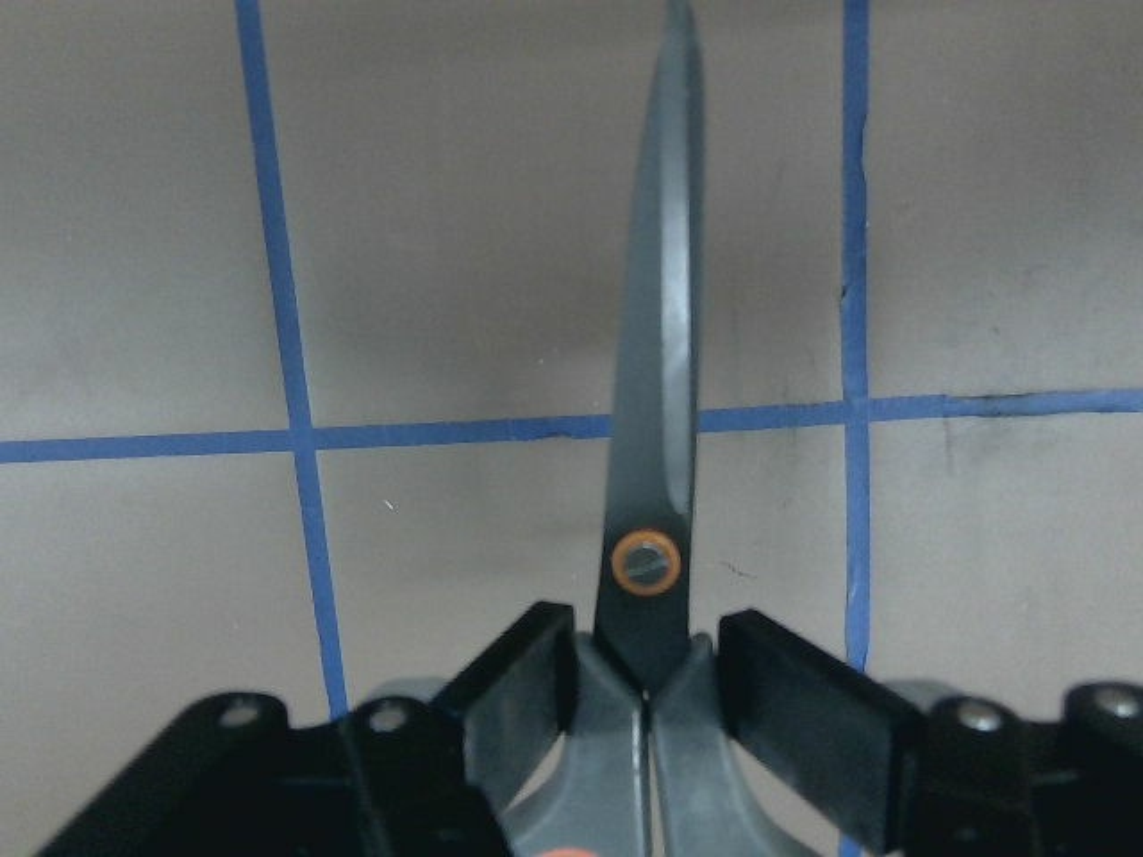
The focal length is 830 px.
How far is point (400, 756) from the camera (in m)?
0.09
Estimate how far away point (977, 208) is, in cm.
33.0
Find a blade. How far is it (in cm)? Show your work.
Location: (640, 620)
Endpoints: (620, 344), (697, 347)
Size in pixels = sqrt((697 - 620)^2 + (347 - 344)^2) = 77 px
True size ≈ 1.3 cm
Depth = focal length * true size / size in pixels = 830 * 1.3 / 77 = 14.0 cm
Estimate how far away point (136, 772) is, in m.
0.09
